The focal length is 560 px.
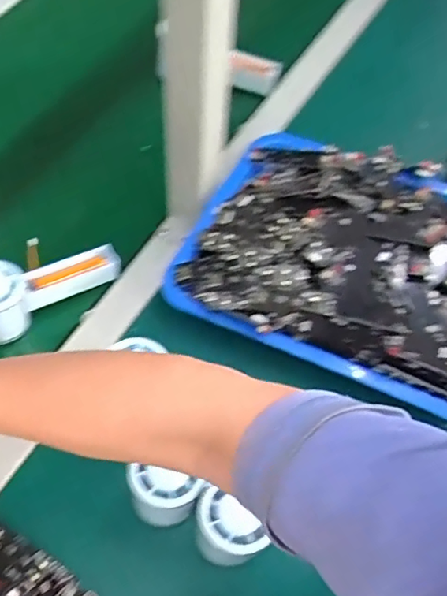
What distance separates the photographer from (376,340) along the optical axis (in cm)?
48.1

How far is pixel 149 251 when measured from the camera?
0.614 metres

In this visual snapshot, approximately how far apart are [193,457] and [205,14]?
0.324 m

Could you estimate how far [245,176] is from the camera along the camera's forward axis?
63.3 cm

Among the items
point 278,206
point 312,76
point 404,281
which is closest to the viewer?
point 404,281

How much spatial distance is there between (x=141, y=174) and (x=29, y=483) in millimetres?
419

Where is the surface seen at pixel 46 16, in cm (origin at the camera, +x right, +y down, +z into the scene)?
(-24.0, -36.8, 80.6)

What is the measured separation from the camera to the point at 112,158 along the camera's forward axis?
0.717 metres

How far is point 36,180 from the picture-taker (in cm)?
73.0

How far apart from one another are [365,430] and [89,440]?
0.559 feet

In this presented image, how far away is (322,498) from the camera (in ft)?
0.787

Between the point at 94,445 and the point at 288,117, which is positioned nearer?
the point at 94,445

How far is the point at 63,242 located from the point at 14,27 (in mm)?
295

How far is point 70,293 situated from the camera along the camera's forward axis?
21.90 inches

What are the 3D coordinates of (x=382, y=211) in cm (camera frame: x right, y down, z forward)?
(14.1, -7.3, 53.4)

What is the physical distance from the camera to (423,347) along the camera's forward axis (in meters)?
0.492

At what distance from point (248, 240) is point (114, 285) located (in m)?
0.147

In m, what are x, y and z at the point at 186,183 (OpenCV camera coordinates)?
(-0.038, -0.108, 0.570)

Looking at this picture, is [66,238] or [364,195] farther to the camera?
[66,238]

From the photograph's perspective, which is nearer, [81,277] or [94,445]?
[94,445]

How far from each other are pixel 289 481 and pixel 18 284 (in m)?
0.352

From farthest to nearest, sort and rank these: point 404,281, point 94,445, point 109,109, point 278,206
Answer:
1. point 109,109
2. point 278,206
3. point 404,281
4. point 94,445

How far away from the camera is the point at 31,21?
80.7 centimetres
